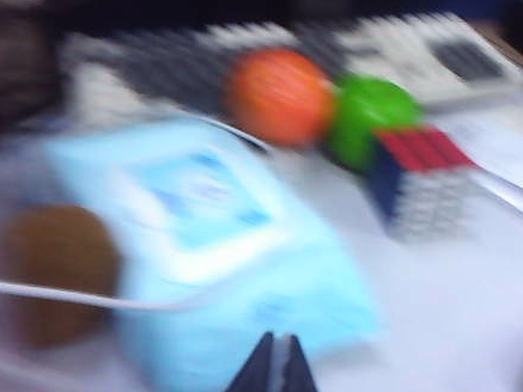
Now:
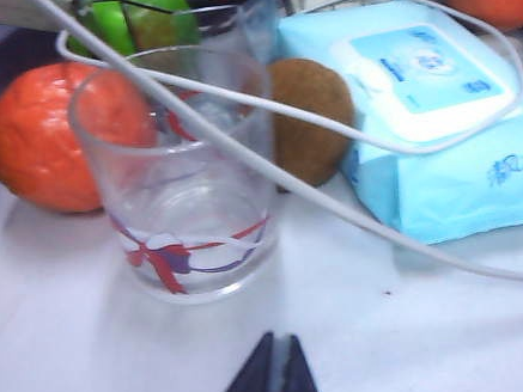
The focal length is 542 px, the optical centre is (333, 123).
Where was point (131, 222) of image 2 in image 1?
out of view
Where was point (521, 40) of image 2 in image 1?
[303, 153]
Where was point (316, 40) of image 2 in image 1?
[86, 167]
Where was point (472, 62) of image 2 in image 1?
[248, 190]
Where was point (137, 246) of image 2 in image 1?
out of view
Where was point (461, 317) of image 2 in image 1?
out of view
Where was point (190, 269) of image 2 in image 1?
out of view
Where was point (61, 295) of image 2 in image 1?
out of view
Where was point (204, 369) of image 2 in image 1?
out of view
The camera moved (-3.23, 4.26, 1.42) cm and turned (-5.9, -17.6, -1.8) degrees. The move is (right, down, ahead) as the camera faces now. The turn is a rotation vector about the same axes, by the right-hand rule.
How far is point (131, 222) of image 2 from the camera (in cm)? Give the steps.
In image 1: out of view, so can't triangulate
Depth by eye ≈ 21.9 cm
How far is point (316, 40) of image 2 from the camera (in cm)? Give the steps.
In image 1: (86, 167)
Lens distortion: small
Corrected for the turn = (86, 167) rotated by (5.9, 17.6, 1.8) degrees = (268, 105)
Parallax in y = 105 − 40 = 65 px
Pixels from centre = 105 − 123 = -18 px
Depth = (focal length × move down − pixels from centre × move ahead) / parallax = (542 × 4.26 − (-18) × 1.42) / 65 = (2308.92 − (-25.56)) / 65 = 2334.48 / 65 = 35.9 cm
